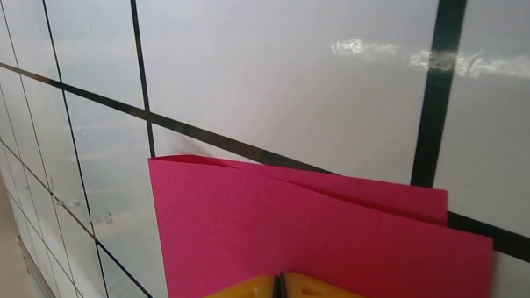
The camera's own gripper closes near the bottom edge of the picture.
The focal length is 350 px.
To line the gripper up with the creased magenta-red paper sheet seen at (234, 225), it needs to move 1.3 cm left.
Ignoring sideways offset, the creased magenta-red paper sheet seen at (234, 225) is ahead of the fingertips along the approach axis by 1.2 cm.
